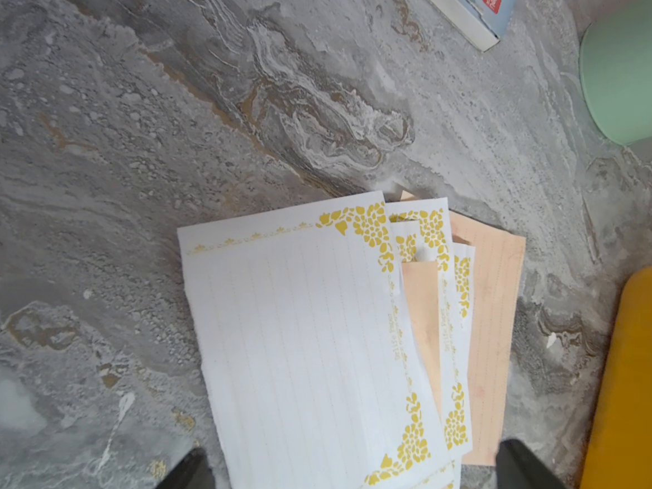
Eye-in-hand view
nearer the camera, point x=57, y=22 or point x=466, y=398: Point x=57, y=22
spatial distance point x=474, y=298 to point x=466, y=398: 5.6 cm
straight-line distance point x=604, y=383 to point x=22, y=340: 34.2 cm
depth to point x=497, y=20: 23.3 cm
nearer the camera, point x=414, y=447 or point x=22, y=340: Point x=22, y=340
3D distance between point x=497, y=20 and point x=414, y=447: 24.7 cm
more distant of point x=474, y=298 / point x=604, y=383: Point x=604, y=383
